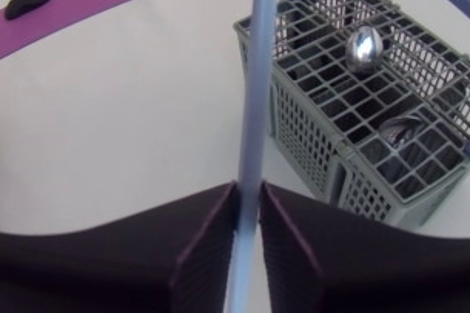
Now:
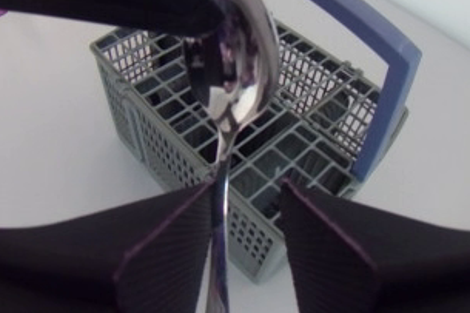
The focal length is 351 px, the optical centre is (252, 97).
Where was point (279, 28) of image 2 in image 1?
[405, 19]
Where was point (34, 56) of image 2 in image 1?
[168, 36]
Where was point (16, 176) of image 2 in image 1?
[146, 141]
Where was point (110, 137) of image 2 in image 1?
[241, 113]
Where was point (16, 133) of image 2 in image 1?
[149, 103]
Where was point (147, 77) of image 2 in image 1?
[287, 55]
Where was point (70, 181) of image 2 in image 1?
[200, 148]
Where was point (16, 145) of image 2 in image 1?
[148, 114]
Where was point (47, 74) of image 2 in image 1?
[181, 53]
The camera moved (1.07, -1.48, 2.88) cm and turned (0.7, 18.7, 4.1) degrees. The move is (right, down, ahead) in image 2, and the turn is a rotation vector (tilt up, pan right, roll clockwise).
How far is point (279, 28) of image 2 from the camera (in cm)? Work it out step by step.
In image 1: (405, 19)
Lens distortion: too large to triangulate
Estimated depth ≈ 30.6 cm
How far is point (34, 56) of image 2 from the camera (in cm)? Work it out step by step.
In image 1: (168, 36)
Lens distortion: too large to triangulate
Estimated depth ≈ 41.8 cm
